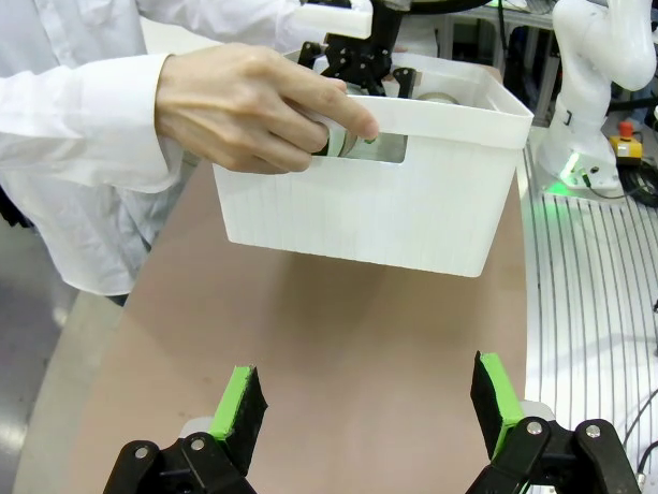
farther from camera: the spot at column 580, row 43 or the basket located at column 412, row 215?
=> spot at column 580, row 43
What's the camera depth reading for the spot at column 96, row 489 (centimeters)? Number only.
=> 39.8
For my depth test, please say which of the spot at column 191, row 177 and the spot at column 516, row 88 is the farther object.
=> spot at column 516, row 88
Say the depth of the spot at column 631, row 449. Use centimeters. Number only.
=> 44.5
closer one? the spot at column 394, row 359 / the spot at column 487, row 17
=> spot at column 394, row 359
Kindly provide the distance between the spot at column 580, row 43 and the basket located at column 412, row 215. Use centimeters. Number only.
=> 57.4
dist the spot at column 516, row 88 to the spot at column 394, row 359 (centimeters)? Number only.
=> 218.5
